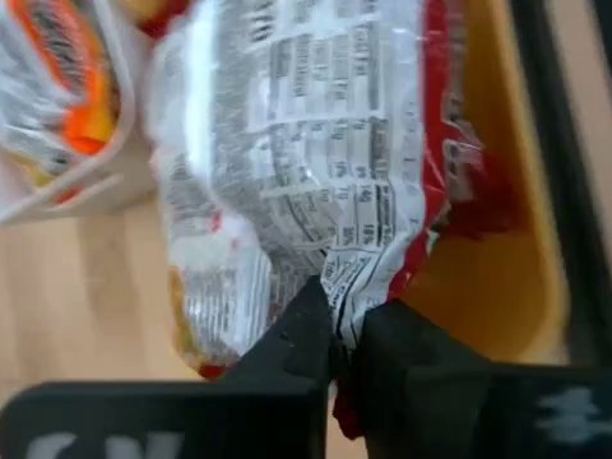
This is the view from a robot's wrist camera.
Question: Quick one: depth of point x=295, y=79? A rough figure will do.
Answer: Its depth is about 0.10 metres.

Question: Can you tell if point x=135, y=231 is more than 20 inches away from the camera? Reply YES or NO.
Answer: NO

